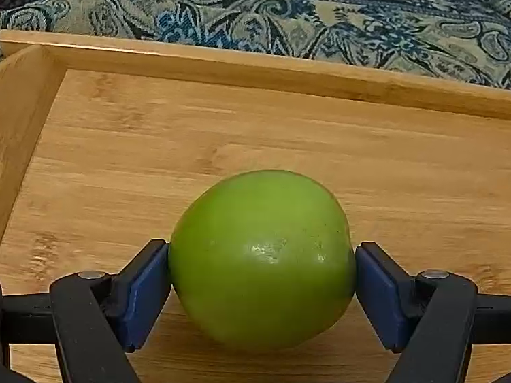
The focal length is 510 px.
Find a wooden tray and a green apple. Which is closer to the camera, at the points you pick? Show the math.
Wooden tray: pixel (96, 137), depth ≈ 23.8 cm
Green apple: pixel (262, 269), depth ≈ 12.9 cm
Depths: 12.9 < 23.8
Closer to the camera: green apple
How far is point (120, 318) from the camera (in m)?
0.097
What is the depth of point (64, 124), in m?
0.240
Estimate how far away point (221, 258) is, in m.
0.131
